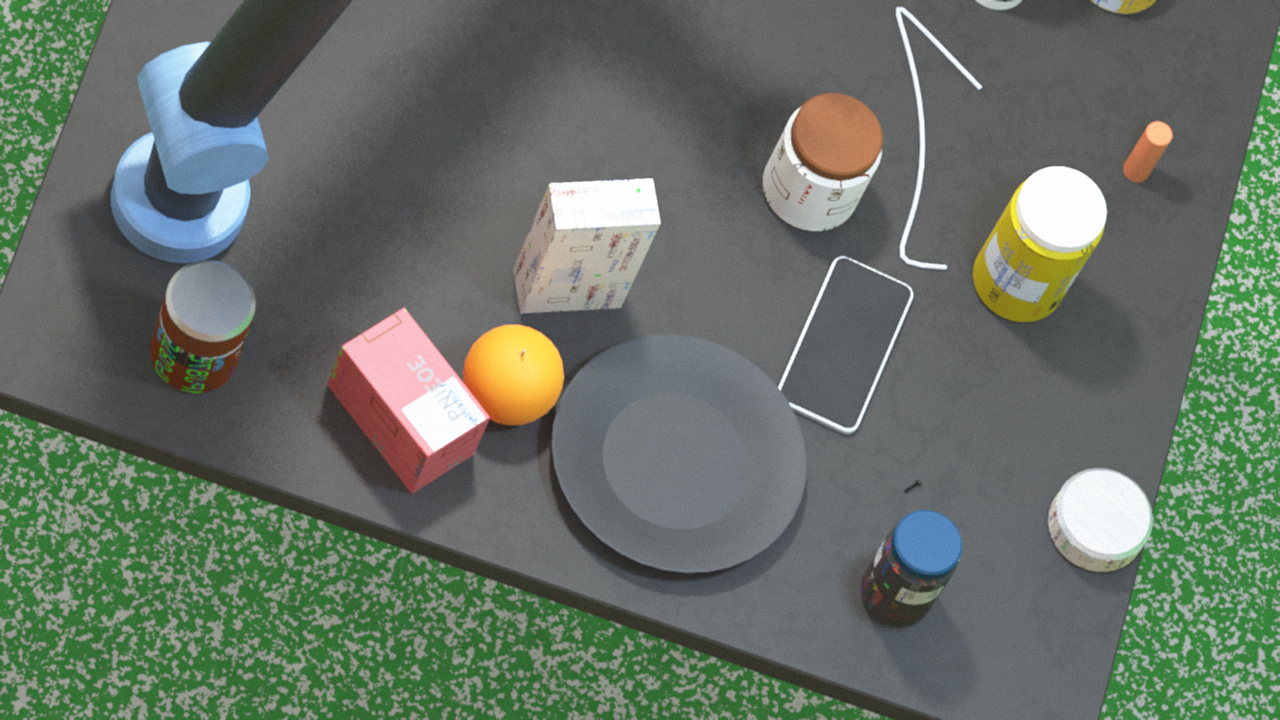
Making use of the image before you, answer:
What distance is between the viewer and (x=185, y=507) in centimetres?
537.0

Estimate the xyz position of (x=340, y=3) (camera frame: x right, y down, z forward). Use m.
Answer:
(-0.235, -0.280, 4.296)

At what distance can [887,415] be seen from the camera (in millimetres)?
4686

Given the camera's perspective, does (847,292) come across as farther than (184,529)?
No

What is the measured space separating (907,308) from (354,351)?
1.680 feet

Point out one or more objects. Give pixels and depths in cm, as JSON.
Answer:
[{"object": "can", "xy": [202, 326], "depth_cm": 446.5}, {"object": "jar", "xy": [1040, 244], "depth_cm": 462.8}]

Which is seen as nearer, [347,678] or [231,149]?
[231,149]

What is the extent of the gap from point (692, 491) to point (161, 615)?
0.88 m

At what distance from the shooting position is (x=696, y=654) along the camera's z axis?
5.42m

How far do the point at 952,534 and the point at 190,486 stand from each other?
1108 mm

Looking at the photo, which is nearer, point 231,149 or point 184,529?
point 231,149

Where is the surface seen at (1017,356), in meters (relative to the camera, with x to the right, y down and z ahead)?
(0.327, -0.003, 4.737)

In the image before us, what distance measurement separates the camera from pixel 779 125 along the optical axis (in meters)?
4.79

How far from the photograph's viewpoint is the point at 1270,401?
5.67 m

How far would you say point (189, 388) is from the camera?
4547mm

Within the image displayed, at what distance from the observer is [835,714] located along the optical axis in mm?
5420

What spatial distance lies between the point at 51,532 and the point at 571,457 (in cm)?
90.7

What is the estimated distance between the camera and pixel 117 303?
458.1cm
